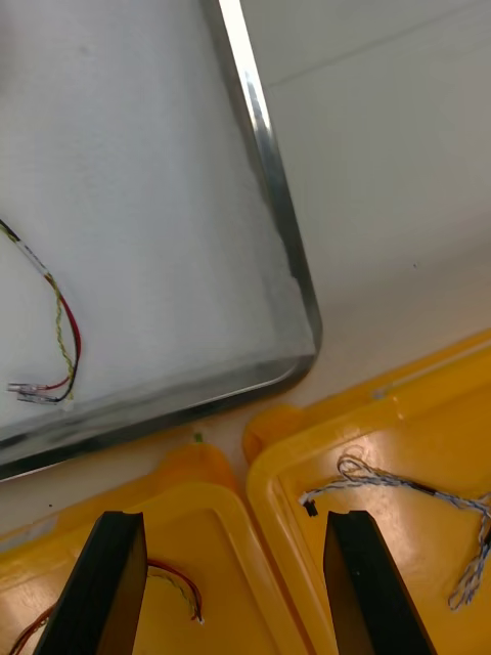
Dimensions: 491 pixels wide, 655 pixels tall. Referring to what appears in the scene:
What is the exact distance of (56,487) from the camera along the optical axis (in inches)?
10.75

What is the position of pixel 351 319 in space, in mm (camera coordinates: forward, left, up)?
(277, -79, 5)

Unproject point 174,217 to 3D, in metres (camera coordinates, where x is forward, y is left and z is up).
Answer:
(0.248, 0.038, 0.067)

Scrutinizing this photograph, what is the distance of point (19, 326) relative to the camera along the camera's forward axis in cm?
24.7

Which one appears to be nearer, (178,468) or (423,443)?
(178,468)

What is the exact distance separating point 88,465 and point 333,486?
17.2 centimetres

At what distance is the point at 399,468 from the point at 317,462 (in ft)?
0.205

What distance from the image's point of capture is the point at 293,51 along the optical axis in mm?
244

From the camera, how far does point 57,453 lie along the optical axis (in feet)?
0.772

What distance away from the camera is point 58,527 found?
22.8 centimetres

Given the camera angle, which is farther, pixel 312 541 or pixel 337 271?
pixel 312 541

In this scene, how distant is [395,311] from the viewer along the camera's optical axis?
0.279 m

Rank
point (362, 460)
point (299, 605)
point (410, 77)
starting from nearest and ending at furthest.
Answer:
point (299, 605) < point (410, 77) < point (362, 460)

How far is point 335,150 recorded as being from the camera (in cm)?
25.7

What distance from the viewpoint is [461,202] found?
0.270m

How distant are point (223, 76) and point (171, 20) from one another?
4.1 cm

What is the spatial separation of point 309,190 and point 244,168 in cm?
4.4

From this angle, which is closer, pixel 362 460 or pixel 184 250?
pixel 184 250

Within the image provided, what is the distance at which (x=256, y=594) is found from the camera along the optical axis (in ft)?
0.741

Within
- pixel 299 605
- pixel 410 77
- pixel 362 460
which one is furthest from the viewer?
pixel 362 460

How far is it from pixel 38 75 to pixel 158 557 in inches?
12.49

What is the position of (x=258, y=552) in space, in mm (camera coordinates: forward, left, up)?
(220, -12, -124)

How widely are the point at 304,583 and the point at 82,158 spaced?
278 millimetres
